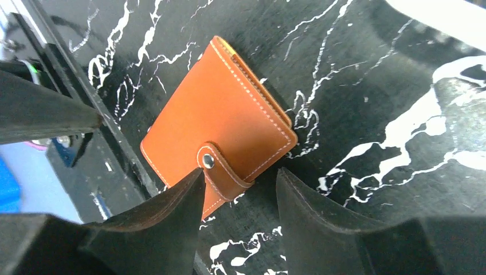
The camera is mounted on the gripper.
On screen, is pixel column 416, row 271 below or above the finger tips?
below
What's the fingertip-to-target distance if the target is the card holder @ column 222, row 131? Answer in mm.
27 millimeters
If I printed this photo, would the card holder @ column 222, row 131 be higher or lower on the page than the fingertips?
higher
